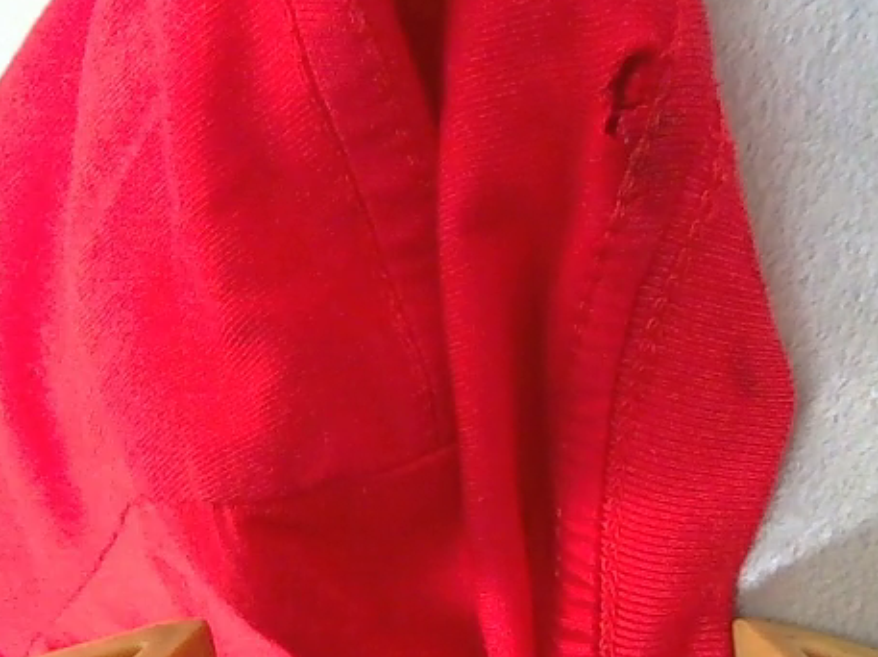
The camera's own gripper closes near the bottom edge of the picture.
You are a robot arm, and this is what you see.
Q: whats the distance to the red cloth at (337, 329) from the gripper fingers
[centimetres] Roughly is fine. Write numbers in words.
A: Four centimetres.
